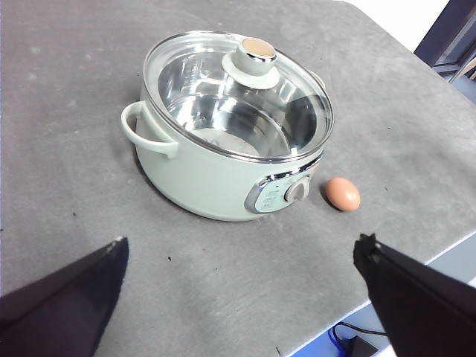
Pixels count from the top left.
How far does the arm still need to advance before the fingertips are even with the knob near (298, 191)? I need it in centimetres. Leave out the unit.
25.8

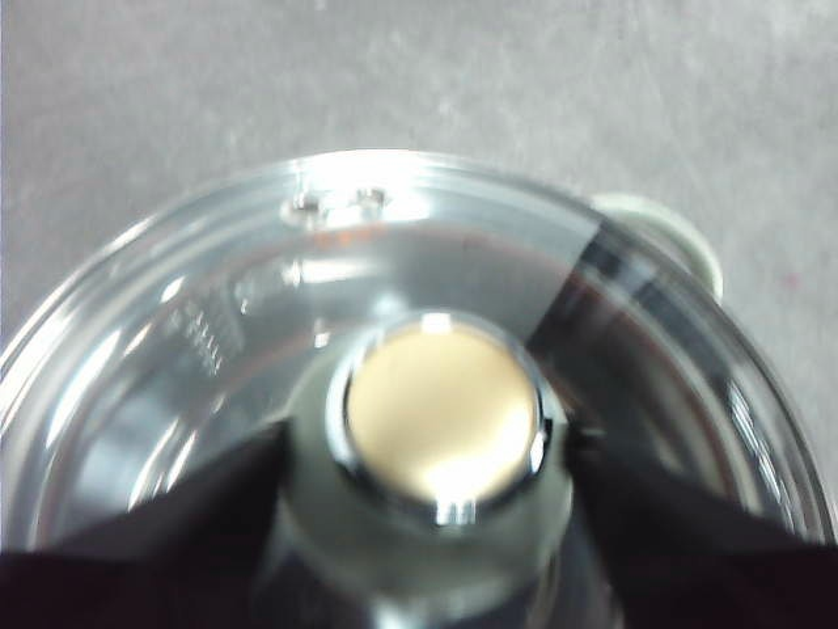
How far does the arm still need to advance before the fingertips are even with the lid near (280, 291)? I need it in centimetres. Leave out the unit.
9.9

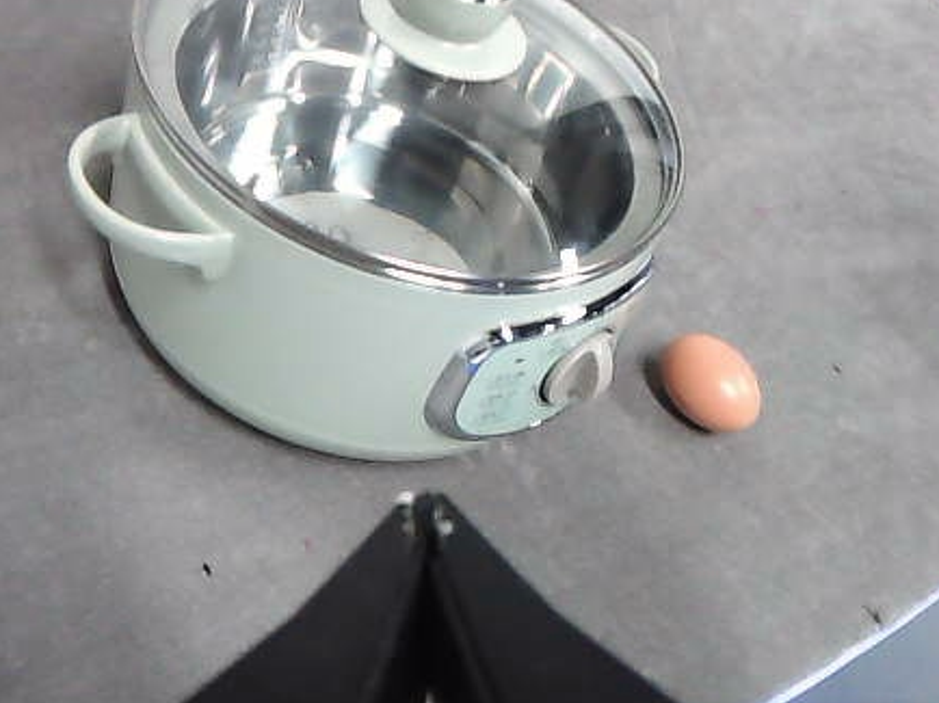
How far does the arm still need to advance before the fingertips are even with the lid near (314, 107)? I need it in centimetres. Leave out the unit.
40.2

